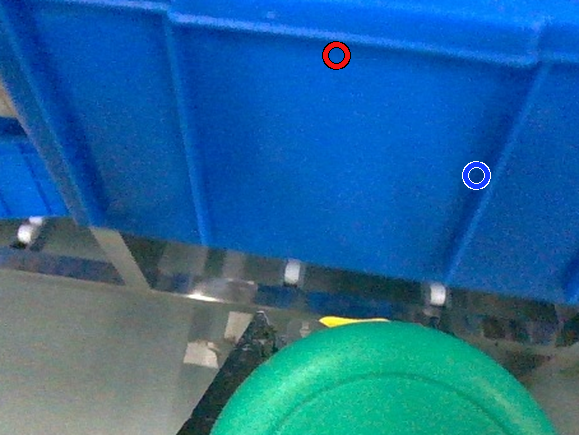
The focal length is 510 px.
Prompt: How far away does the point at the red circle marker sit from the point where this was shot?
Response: 19.0 centimeters

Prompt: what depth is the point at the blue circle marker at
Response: 22.6 centimeters

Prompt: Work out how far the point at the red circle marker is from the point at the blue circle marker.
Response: 8.6 centimeters

